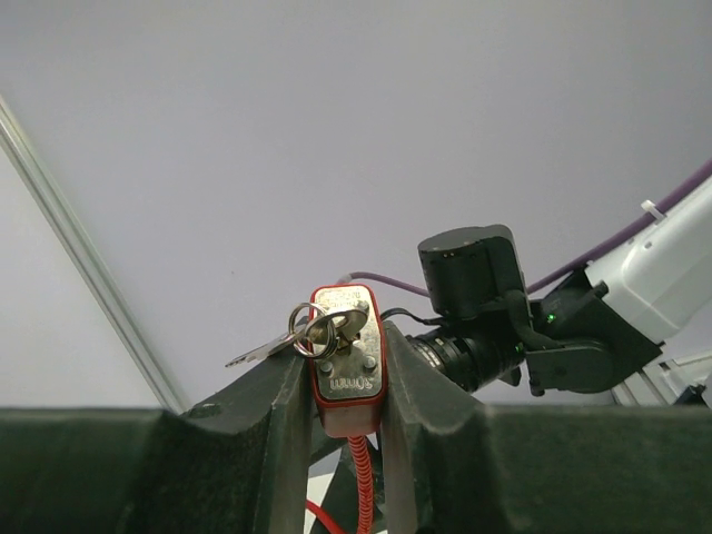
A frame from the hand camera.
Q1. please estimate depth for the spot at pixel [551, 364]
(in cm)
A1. The spot at pixel [551, 364] sits about 28.9 cm away.

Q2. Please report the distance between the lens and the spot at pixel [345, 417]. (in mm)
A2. I'd say 109 mm.

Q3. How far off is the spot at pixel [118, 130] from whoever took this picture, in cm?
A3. I'd estimate 69.1 cm.

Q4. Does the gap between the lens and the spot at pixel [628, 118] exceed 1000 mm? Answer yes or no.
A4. no

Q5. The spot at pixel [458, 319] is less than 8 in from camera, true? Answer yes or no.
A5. no

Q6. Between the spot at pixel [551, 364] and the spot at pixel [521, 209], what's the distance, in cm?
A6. Around 35.1 cm.

